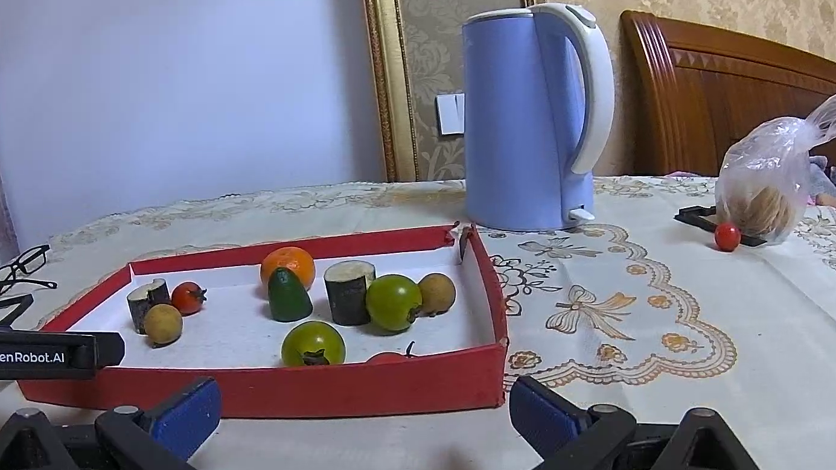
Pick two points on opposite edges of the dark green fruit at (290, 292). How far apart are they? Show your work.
Real size ≈ 2.7 cm
Edges: (269, 299), (304, 288)
Size in the image = √((304 − 269)² + (299 − 288)²) = 37 px
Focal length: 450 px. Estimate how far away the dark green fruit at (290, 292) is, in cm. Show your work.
Distance from the camera = focal length × real size ÷ size in the image = 450 × 2.7 ÷ 37 = 32.8 cm
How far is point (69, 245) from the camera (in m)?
0.693
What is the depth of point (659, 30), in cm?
82.1
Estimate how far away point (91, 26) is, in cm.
95.2
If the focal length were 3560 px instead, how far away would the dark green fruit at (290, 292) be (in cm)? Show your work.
Distance from the camera = focal length × real size ÷ size in the image = 3560 × 2.7 ÷ 37 = 259.8 cm
